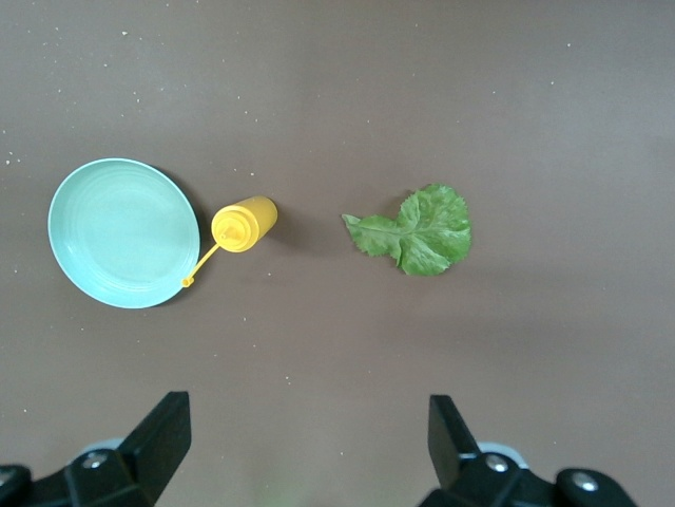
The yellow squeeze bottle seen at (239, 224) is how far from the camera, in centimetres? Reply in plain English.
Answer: From the lens, the yellow squeeze bottle seen at (239, 224) is about 39.4 centimetres away.
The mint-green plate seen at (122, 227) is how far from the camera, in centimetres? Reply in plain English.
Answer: From the lens, the mint-green plate seen at (122, 227) is about 54.5 centimetres away.
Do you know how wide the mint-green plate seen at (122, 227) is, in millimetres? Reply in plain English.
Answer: Measured across, the mint-green plate seen at (122, 227) comes to 192 millimetres.
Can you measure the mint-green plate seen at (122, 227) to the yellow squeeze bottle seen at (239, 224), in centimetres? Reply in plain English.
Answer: The mint-green plate seen at (122, 227) and the yellow squeeze bottle seen at (239, 224) sit about 24.7 centimetres from each other.
